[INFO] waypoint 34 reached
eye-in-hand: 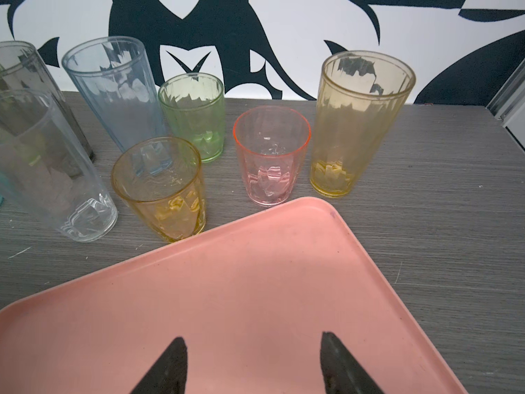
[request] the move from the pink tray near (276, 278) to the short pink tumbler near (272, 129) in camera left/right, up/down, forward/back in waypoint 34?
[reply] Left by 0.002 metres / up by 0.165 metres / forward by 0.041 metres
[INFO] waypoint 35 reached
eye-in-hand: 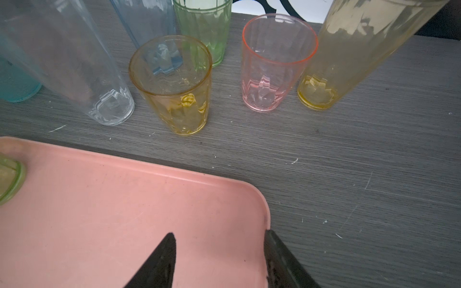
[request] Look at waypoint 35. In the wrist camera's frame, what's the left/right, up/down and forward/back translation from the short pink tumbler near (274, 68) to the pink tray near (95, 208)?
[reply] Left by 0.205 metres / down by 0.146 metres / forward by 0.019 metres
